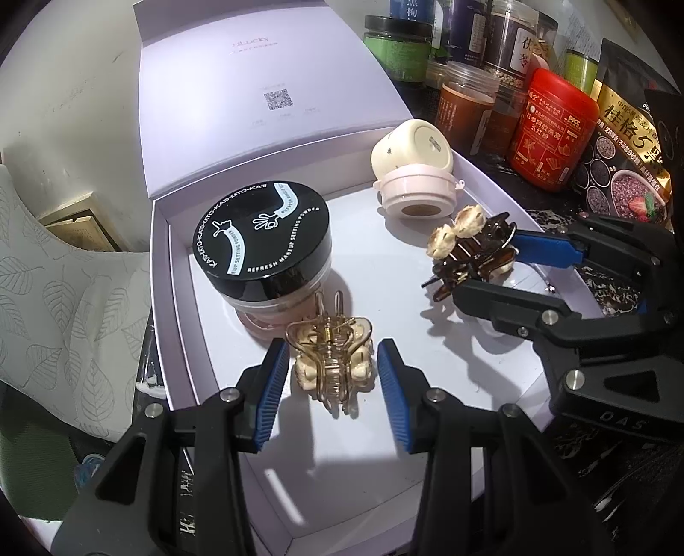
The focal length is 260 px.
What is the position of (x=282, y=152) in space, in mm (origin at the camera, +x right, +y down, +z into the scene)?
(-37, -87, 172)

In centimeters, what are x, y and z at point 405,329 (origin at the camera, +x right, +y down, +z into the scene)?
(4.4, 3.5, 15.8)

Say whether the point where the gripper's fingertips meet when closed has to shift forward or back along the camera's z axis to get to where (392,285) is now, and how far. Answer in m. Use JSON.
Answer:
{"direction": "forward", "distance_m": 0.044}

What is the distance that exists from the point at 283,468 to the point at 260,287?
0.329ft

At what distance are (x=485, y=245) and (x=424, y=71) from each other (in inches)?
8.96

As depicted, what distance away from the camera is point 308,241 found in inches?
4.36

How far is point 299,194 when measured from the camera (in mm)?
129

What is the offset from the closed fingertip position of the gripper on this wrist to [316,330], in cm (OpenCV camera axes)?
(-0.9, -0.6, 0.4)

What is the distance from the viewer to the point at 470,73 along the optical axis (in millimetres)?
172

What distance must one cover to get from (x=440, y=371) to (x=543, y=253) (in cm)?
9.2

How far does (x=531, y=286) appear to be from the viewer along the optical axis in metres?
0.15

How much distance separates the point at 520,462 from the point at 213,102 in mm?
261

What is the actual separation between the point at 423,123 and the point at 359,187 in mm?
84

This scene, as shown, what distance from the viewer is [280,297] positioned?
11.2cm

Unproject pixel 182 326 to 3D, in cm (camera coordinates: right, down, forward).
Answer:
(-8.6, 3.0, 12.9)

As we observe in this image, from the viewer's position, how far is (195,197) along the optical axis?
0.16m

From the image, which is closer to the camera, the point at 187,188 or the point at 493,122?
the point at 187,188

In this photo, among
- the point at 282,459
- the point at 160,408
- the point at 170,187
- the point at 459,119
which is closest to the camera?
the point at 160,408

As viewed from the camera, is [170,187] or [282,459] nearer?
[282,459]

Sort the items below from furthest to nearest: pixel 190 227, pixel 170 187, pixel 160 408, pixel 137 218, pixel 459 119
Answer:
pixel 137 218 → pixel 459 119 → pixel 190 227 → pixel 170 187 → pixel 160 408

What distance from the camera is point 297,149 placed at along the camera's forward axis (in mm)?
176

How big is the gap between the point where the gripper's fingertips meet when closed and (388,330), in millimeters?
43

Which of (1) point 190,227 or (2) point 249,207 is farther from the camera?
(1) point 190,227

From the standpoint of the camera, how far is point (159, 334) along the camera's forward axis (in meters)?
0.10

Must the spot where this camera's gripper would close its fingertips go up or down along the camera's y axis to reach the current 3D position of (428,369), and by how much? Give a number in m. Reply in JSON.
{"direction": "down", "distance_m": 0.022}

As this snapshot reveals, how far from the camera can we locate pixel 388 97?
0.638 feet

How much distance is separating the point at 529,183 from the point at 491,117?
10.5 centimetres
